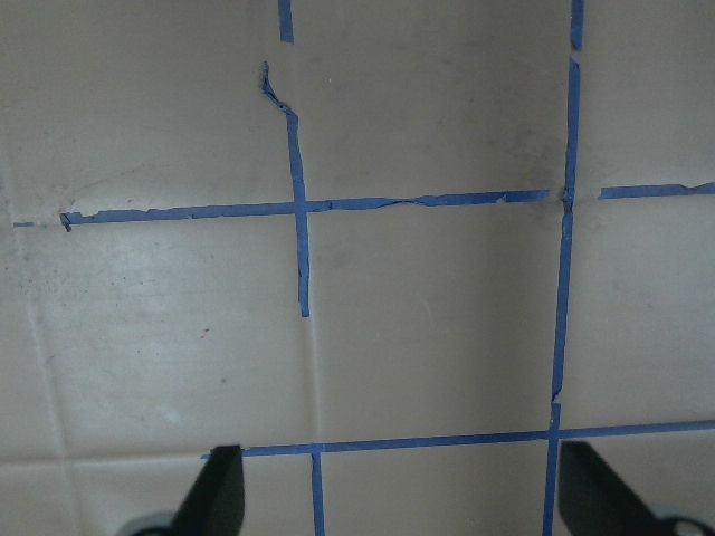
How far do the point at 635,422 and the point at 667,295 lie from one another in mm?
134

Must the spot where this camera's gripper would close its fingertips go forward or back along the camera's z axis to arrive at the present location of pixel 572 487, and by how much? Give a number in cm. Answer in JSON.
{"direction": "back", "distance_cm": 2.3}

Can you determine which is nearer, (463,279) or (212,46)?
(212,46)

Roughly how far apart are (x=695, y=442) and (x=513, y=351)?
0.222m

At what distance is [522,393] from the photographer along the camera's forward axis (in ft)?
1.652

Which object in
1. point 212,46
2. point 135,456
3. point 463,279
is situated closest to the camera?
point 212,46

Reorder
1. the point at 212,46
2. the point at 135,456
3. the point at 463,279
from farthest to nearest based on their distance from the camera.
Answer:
the point at 135,456
the point at 463,279
the point at 212,46

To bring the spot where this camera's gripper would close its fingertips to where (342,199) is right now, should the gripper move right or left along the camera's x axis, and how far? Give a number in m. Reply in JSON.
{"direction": "left", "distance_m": 0.030}

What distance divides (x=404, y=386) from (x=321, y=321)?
0.104m

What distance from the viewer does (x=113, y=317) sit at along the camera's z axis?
470mm

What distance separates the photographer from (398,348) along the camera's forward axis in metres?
0.487

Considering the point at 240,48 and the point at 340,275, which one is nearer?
the point at 240,48

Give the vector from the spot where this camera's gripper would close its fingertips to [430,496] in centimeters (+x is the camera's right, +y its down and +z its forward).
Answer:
(5.7, 17.7, 36.8)

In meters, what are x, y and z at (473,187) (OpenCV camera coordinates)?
(0.096, -0.068, 0.453)

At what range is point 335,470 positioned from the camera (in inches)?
20.35

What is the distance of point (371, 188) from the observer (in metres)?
0.450

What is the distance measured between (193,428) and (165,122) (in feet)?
0.939

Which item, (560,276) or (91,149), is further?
(560,276)

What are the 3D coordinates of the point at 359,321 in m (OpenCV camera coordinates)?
(-0.005, 0.053, 0.480)

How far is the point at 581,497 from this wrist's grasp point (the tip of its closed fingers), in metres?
0.053

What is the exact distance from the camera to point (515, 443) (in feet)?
1.695

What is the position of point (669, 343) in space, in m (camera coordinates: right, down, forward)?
(0.295, 0.076, 0.496)

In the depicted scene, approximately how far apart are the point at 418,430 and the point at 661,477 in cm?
26.3

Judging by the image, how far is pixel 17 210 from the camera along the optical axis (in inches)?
17.48

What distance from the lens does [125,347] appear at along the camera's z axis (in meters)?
0.477

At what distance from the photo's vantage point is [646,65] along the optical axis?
1.424ft

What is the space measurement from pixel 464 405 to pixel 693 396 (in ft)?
0.755
